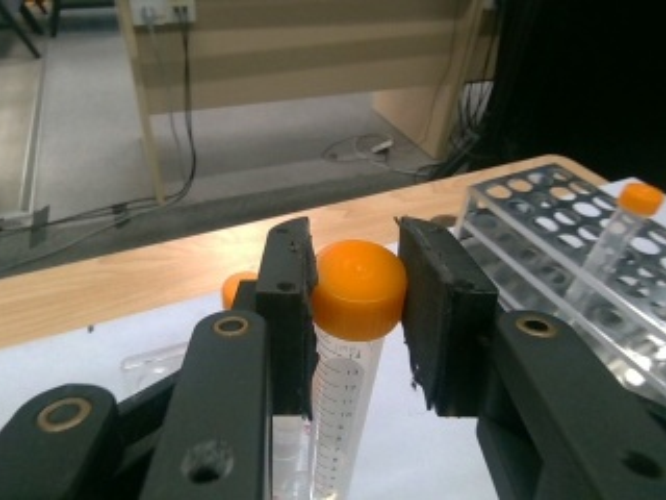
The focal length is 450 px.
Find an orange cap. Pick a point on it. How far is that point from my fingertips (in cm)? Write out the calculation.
Where the fingertips would meet: pixel (348, 258), depth ≈ 11.2 cm
Orange cap: pixel (359, 296), depth ≈ 8.8 cm
Forward = object depth - fingertip depth = 8.8 - 11.2 = -2.4 cm
Right of the fingertips ≈ 0.0 cm
Down from the fingertips ≈ 0.7 cm
Straight-line distance = √(forward² + right² + down²) = √((-2.4)² + 0.0² + 0.7²) = 2.5 cm
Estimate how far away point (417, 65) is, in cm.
161.5
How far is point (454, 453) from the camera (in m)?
0.27
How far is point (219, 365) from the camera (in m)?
0.06
